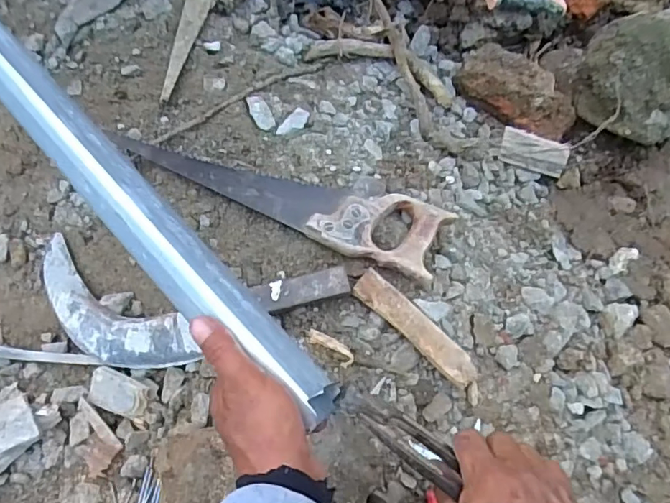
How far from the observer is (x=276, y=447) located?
32.3 centimetres

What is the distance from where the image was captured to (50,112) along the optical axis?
44.1 centimetres

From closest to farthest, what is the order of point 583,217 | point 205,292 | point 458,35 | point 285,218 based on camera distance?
1. point 205,292
2. point 285,218
3. point 583,217
4. point 458,35

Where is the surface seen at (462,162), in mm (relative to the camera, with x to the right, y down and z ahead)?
(186, -130, 807)

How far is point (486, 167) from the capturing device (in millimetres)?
836

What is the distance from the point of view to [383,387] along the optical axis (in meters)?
0.601

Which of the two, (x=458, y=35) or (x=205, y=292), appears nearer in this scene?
(x=205, y=292)

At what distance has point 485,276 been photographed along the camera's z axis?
0.696 m

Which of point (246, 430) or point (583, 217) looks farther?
point (583, 217)

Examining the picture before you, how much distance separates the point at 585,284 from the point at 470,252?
7.03 inches

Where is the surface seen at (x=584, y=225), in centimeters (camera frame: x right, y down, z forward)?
(36.8, -3.8, 82.8)

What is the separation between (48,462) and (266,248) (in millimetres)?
329

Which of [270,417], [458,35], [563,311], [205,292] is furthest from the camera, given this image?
[458,35]

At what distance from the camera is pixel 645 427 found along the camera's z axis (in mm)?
670

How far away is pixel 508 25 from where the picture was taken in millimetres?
894

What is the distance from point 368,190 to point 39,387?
1.462 feet

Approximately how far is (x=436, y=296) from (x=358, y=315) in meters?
0.102

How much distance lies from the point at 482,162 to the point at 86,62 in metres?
0.582

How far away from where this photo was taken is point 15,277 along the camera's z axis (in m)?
0.620

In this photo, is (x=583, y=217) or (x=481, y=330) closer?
(x=481, y=330)

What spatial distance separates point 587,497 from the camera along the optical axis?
61.1 cm

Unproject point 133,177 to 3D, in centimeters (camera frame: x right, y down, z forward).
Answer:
(-16.4, -6.1, 43.2)

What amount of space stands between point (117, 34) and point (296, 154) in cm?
29.6
